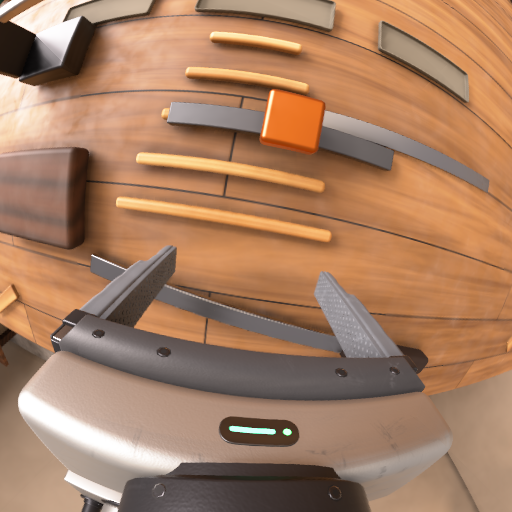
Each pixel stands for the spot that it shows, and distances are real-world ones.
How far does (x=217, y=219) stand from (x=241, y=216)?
2.4 centimetres

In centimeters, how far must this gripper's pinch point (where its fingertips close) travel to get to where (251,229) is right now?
6.0

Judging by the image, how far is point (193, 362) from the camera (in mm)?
65

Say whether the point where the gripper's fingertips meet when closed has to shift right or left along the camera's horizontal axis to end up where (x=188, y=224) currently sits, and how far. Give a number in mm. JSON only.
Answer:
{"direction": "left", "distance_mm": 65}

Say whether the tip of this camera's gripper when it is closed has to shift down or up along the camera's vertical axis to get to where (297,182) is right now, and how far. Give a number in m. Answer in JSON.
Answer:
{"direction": "up", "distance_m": 0.086}

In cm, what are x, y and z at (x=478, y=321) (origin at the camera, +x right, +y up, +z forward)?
(44.4, -13.1, 31.3)

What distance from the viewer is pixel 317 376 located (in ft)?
0.222

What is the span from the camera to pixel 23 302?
10.87 inches

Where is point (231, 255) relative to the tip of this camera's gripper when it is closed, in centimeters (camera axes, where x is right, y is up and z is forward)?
(-1.9, 1.4, 5.1)

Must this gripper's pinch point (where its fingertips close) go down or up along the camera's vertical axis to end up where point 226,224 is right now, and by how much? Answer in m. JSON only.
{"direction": "up", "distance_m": 0.047}

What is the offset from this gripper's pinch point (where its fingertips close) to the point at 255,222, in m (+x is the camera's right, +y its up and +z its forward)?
(0.007, 0.047, 0.028)

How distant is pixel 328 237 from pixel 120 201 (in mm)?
227

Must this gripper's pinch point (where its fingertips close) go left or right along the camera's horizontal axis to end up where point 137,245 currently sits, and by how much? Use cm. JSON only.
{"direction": "left", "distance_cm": 13.0}

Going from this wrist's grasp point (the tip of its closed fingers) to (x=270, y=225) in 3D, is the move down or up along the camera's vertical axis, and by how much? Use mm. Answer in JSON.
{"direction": "up", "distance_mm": 44}

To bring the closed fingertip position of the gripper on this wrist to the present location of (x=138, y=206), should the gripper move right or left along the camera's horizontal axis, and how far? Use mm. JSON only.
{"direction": "left", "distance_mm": 117}

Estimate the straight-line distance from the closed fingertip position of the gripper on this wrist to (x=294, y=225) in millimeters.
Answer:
72

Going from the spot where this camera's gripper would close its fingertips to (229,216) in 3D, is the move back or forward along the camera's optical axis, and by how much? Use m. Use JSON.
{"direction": "forward", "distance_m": 0.025}

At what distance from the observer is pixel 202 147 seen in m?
0.223

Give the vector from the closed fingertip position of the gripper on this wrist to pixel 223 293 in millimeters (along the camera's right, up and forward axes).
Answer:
(-31, -30, 65)
